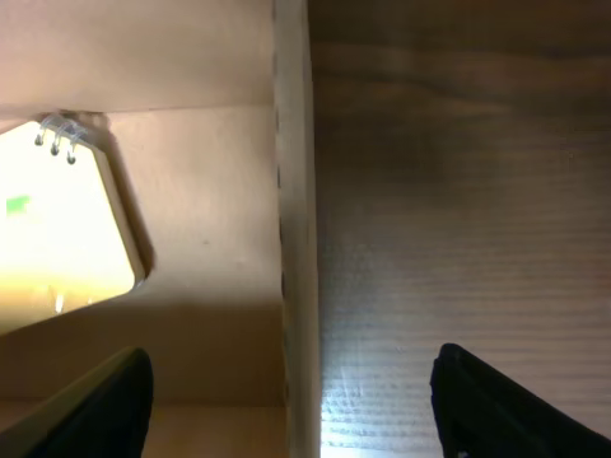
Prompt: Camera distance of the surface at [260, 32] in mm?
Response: 112

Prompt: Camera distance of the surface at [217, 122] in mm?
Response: 172

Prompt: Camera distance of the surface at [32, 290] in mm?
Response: 166

